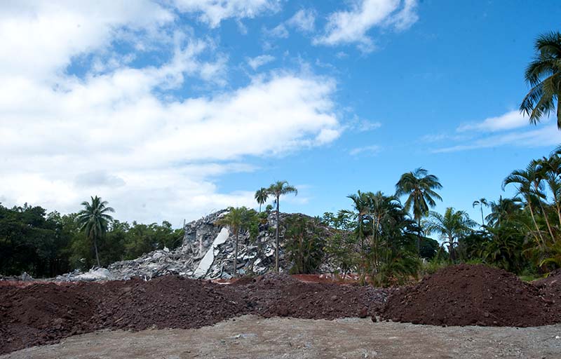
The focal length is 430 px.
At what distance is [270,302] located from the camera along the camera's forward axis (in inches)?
616

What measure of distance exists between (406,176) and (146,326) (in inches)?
1151

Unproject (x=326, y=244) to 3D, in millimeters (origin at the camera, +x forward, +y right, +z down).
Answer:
(36438, 3887, 5489)

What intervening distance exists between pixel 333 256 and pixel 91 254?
1299 inches

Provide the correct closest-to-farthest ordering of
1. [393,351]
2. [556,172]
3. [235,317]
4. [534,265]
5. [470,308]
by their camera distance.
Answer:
[393,351] → [470,308] → [235,317] → [556,172] → [534,265]

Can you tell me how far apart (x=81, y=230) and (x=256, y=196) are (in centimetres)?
2348

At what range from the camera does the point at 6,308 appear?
11.7m

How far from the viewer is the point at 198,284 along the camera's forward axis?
1505 centimetres

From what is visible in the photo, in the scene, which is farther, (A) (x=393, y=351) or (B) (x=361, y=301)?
(B) (x=361, y=301)

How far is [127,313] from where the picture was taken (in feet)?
41.7

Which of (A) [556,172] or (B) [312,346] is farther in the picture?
(A) [556,172]

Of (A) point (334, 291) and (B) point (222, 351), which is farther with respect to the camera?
(A) point (334, 291)

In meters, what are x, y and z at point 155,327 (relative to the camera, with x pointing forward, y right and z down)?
(11.92, -3.47, 4.09)

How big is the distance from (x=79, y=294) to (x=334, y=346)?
969 centimetres

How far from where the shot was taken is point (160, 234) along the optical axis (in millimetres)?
59688

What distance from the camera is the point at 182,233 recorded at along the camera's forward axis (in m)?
62.6

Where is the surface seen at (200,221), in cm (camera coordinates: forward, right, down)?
(5359, -999, 519)

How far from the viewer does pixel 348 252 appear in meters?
29.1

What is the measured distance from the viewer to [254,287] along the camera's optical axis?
61.8ft

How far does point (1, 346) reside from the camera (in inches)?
377

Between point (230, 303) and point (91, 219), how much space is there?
4252cm

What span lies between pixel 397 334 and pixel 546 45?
14.7 meters

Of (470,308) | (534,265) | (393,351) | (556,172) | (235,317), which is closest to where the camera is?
(393,351)
